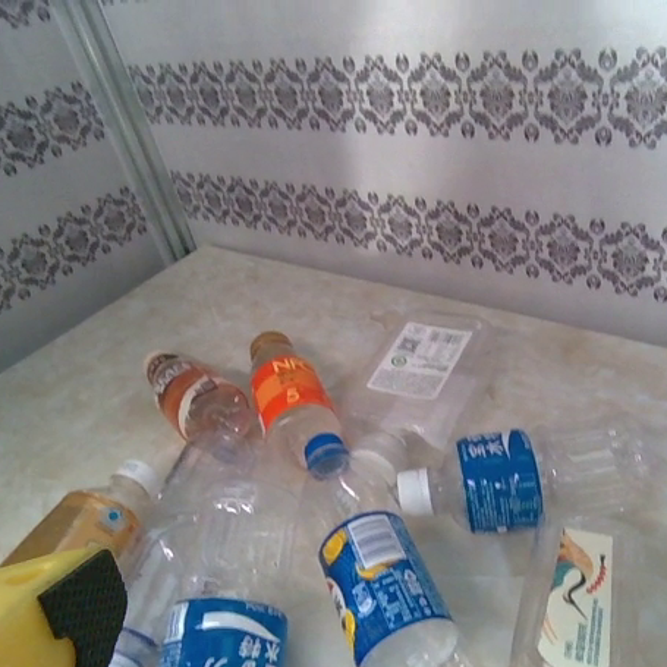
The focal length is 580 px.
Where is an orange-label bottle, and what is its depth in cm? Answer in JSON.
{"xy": [286, 381], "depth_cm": 45.1}
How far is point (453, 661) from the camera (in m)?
0.289
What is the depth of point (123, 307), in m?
0.721
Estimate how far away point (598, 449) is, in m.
0.353
